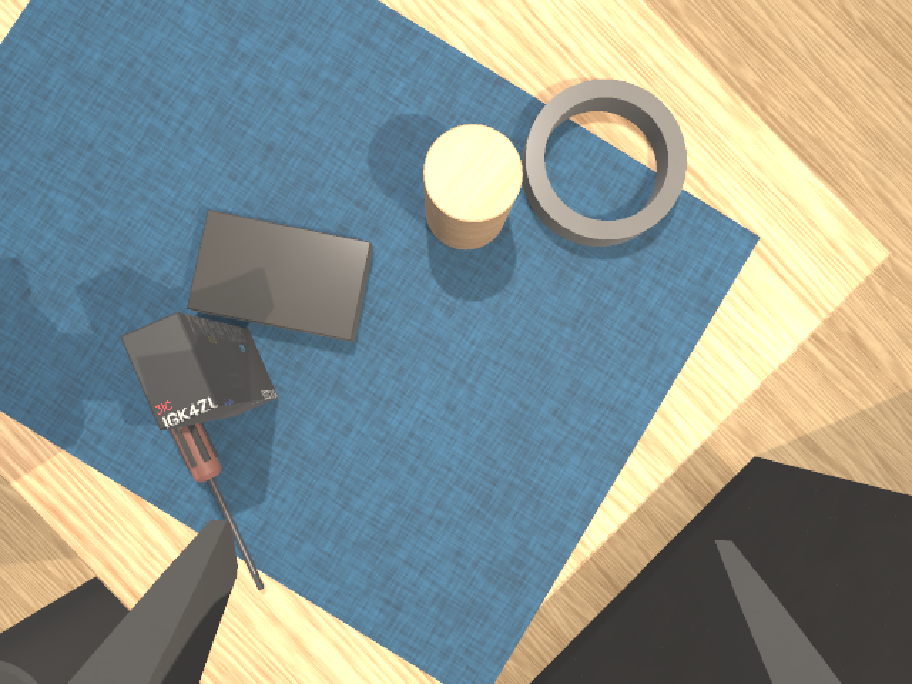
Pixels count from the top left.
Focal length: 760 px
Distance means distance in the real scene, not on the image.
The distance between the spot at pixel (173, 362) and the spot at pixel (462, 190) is 6.5 inches.
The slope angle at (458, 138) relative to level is 0°.
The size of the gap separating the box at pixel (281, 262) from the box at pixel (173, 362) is 0.2 inches.
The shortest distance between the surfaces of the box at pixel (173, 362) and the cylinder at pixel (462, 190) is 5.1 inches.
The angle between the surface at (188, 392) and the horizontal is 0°.
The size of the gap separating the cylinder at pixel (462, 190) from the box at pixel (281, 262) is 1.5 inches.
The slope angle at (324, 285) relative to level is 0°.
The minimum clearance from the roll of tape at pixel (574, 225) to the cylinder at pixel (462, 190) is 0.5 inches.
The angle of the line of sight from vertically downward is 3°.
